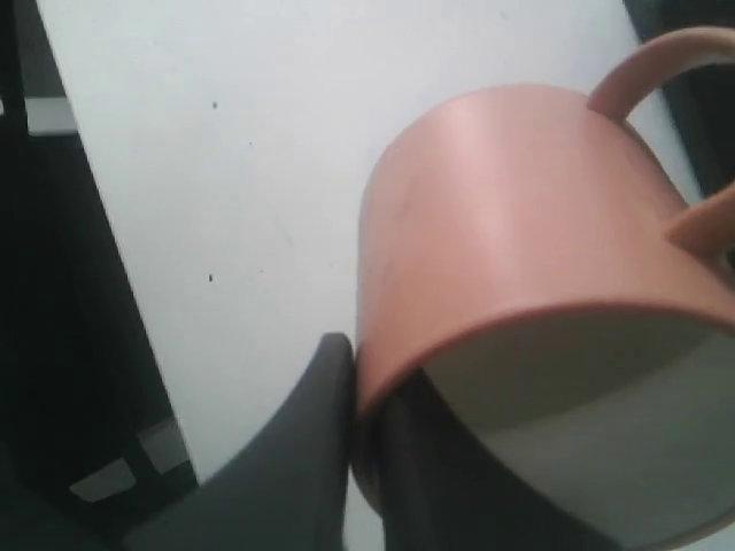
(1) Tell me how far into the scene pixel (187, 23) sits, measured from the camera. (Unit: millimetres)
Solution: 324 mm
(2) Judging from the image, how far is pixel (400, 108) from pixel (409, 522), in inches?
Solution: 10.9 in
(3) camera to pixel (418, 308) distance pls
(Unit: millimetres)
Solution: 96 mm
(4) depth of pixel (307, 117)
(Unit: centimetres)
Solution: 31.8 cm
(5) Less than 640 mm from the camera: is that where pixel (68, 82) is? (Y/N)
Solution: Y
